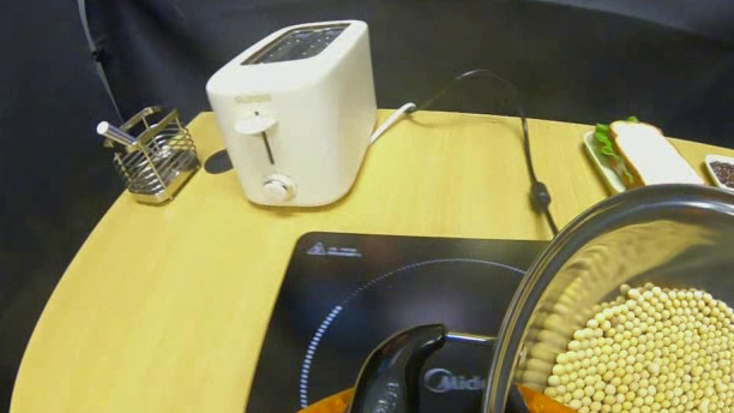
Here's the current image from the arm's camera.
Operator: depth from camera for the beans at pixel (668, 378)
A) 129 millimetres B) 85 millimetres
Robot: A
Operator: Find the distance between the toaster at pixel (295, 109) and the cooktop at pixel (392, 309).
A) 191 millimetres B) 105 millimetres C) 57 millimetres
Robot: A
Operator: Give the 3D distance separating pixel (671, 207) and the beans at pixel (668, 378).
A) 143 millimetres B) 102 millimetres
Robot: B
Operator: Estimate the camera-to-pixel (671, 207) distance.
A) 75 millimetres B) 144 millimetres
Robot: B
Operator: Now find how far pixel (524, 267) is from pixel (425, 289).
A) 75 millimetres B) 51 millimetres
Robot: A
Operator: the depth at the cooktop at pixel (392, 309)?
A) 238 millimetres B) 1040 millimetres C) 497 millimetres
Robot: A
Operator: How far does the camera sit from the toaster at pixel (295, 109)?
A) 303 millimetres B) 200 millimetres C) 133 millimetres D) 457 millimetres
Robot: A
